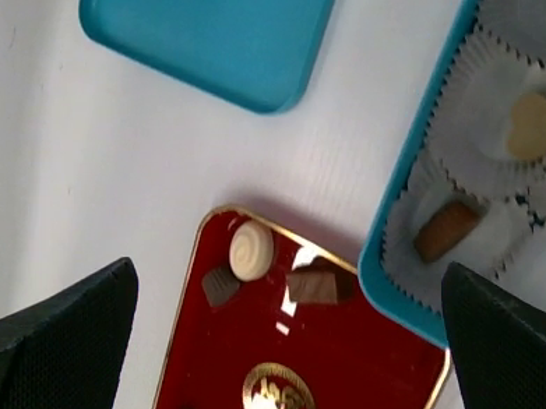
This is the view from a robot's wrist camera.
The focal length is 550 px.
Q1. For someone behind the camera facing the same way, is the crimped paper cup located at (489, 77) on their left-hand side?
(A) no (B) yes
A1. A

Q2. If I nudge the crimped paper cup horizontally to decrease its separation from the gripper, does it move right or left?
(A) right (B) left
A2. B

